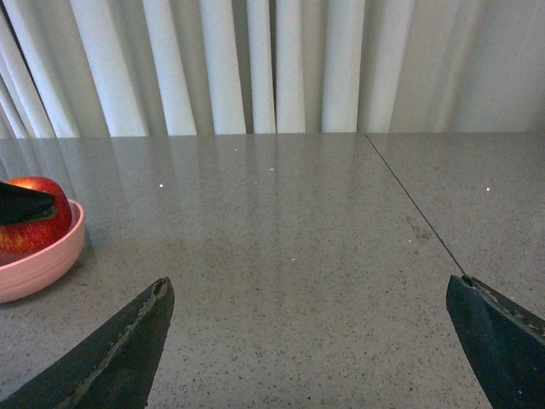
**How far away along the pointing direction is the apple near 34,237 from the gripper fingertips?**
18.1 centimetres

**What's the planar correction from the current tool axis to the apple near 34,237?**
left: 23.0 centimetres, down: 11.0 centimetres

